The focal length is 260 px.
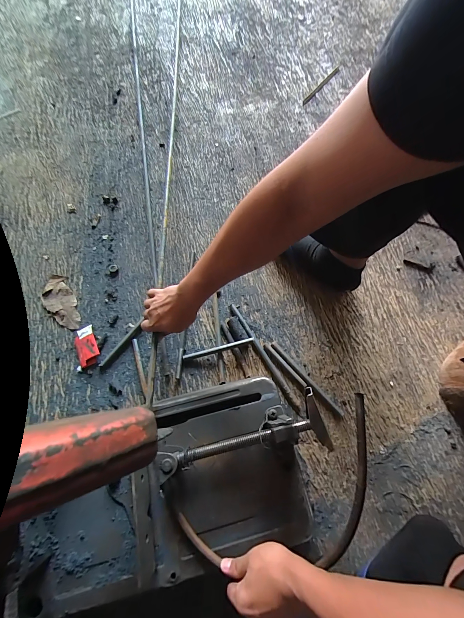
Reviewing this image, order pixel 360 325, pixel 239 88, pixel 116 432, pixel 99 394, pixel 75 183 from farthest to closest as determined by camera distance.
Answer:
pixel 239 88
pixel 75 183
pixel 360 325
pixel 99 394
pixel 116 432

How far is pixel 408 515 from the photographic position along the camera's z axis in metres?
0.457

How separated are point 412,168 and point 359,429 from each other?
1.011 ft

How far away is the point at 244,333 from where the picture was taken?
546mm

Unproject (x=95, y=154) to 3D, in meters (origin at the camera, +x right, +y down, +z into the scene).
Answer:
(-0.390, -0.442, 0.739)

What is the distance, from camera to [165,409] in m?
0.452

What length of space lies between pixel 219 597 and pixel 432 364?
0.604 meters

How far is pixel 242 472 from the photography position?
427mm

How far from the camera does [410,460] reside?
19.23 inches

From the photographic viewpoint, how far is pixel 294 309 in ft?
1.929

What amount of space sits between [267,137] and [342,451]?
826 mm

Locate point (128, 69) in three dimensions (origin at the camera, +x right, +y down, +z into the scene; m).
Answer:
(-0.348, -0.805, 0.865)

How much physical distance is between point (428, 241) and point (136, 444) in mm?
800

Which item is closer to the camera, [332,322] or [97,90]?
[332,322]

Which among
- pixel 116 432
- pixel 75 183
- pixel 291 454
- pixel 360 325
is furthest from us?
pixel 75 183

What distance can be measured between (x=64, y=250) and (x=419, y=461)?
894 millimetres

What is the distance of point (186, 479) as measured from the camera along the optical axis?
1.355 ft

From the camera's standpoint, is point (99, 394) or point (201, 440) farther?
point (99, 394)

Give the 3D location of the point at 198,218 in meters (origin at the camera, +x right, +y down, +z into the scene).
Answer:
(-0.087, -0.233, 0.664)

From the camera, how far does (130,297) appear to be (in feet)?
1.951

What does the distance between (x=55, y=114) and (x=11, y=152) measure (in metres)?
0.178

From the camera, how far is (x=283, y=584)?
300 mm
